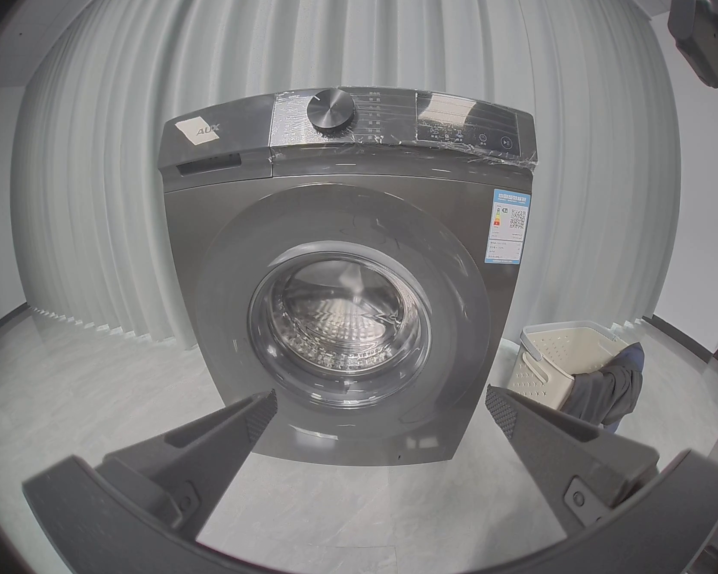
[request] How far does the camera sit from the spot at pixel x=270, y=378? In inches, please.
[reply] 15.5 inches
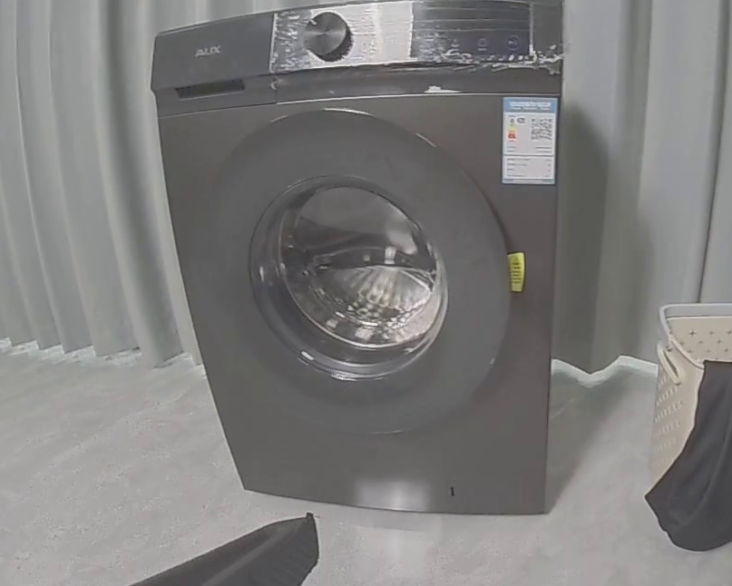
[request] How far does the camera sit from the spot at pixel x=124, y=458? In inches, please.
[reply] 44.0 inches
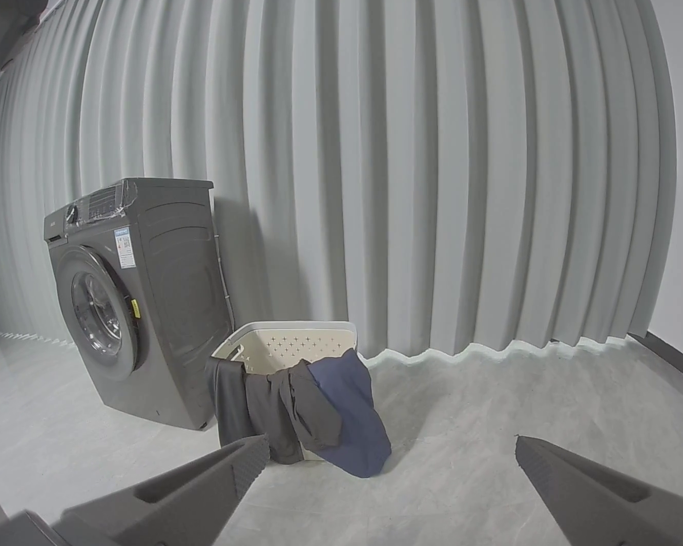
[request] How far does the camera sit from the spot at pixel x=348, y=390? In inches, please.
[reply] 21.9 inches
